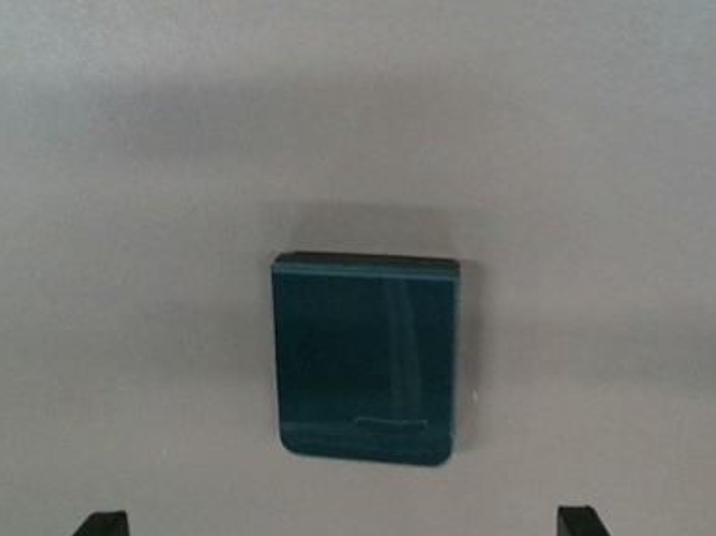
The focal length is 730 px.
depth at point column 190, row 154: 28.5 centimetres
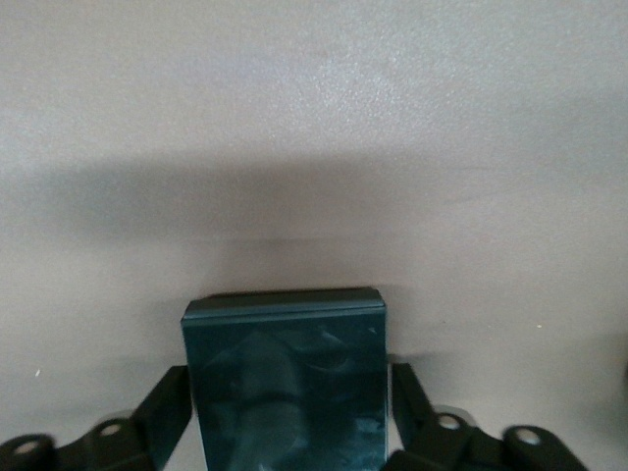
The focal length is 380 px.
depth at point column 546, row 49: 12.2 centimetres
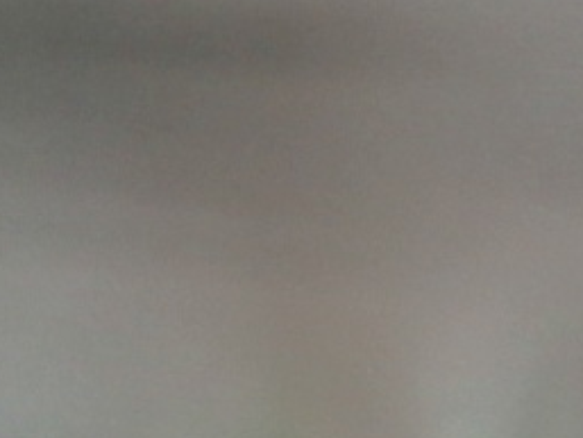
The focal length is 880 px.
depth at point column 241, row 411: 66.7 centimetres
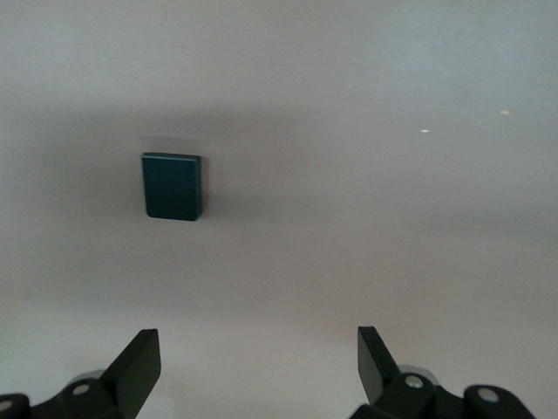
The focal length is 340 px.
depth at point column 366, row 406: 8.5 centimetres
